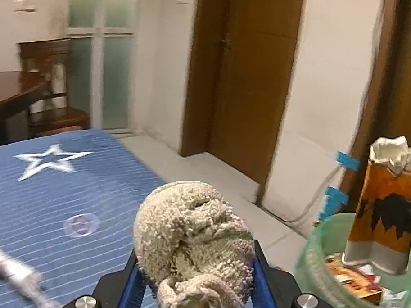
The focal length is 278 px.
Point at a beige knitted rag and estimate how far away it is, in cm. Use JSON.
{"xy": [195, 261], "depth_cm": 9.4}
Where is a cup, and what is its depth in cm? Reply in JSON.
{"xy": [388, 185], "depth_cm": 13.2}
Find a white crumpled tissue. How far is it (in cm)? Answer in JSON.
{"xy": [15, 279], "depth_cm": 20.6}
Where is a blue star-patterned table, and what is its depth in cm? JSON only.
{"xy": [38, 193], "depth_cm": 35.9}
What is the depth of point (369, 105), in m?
1.034
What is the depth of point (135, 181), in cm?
41.9
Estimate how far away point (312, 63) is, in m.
1.201
